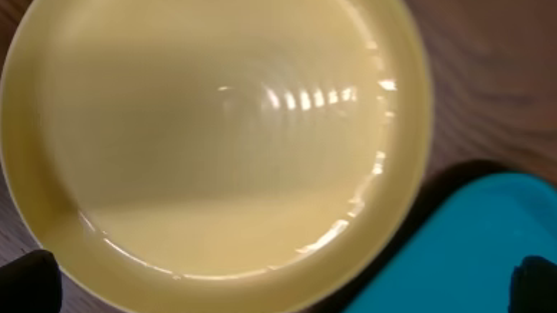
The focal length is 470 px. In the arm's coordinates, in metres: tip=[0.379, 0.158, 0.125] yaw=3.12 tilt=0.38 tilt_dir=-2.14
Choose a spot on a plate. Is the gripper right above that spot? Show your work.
Plate: pixel (216, 102)
Where the gripper would land: (228, 145)
Error right in the picture ≈ -0.005 m
Error up in the picture ≈ 0.021 m
Picture right, in the arm's axes = (cos(yaw), sin(yaw)) = (cos(3.12), sin(3.12)) = (-1.000, 0.022)
Picture up, in the arm's axes = (-sin(yaw), cos(yaw)) = (-0.022, -1.000)
Move = error right × picture right + error up × picture up = -0.005 × (-1.000, 0.022) + 0.021 × (-0.022, -1.000) = (0.005, -0.021) m
Target = tip + move = (0.379, 0.158) + (0.005, -0.021) = (0.384, 0.137) m
Distance to move = √(0.005² + (-0.021)²) = 0.022 m
Lined up (within 0.02 m)? 0.022 ≥ 0.02, so no
